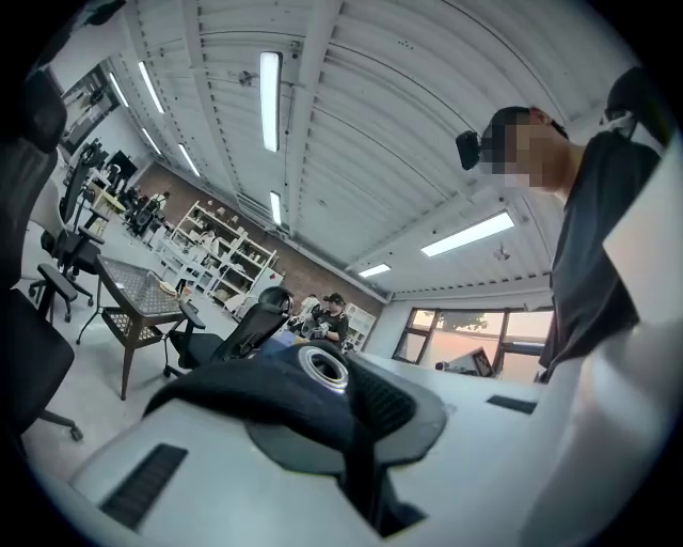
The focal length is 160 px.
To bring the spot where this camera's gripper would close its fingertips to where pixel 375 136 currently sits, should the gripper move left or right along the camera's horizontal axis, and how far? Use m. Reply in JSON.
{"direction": "right", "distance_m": 0.367}

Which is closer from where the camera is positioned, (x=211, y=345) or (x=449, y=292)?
(x=211, y=345)

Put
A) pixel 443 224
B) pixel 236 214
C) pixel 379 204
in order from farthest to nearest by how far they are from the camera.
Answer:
pixel 236 214
pixel 379 204
pixel 443 224

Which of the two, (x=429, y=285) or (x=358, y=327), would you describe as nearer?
(x=429, y=285)

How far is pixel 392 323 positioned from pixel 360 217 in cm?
346.0

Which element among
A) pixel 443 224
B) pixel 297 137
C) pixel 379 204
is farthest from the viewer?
pixel 379 204

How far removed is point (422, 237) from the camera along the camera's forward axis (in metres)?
2.483

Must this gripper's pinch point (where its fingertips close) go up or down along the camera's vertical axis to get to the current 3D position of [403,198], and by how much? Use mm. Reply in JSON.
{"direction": "up", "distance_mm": 1083}

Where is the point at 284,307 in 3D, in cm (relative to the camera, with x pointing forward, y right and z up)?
(104.6, -38.2, -23.3)

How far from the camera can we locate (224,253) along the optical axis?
3.750 meters

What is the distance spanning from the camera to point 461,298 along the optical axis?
3.186m

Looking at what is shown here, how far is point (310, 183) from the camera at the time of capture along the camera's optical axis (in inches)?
103.94

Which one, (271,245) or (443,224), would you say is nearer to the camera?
(443,224)

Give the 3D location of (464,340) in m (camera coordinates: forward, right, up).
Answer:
(2.829, 2.693, -1.464)

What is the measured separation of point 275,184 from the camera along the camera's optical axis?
3.087 meters

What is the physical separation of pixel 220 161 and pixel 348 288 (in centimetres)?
494.6

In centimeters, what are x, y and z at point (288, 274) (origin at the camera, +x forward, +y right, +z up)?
(464.5, -154.5, -3.3)

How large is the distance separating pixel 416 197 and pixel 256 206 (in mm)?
4105

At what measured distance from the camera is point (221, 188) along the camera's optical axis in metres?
4.056

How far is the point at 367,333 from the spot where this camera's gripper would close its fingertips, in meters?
5.415

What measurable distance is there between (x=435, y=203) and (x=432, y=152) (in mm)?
691

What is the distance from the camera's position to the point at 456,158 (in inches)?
46.88

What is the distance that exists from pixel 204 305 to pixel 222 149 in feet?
11.250

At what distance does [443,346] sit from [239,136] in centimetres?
611.8

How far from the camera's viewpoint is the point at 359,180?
211.3 centimetres

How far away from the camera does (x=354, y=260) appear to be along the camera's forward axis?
4.560m

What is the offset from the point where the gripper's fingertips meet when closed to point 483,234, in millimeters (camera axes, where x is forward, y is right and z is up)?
(1257, 1534, 468)
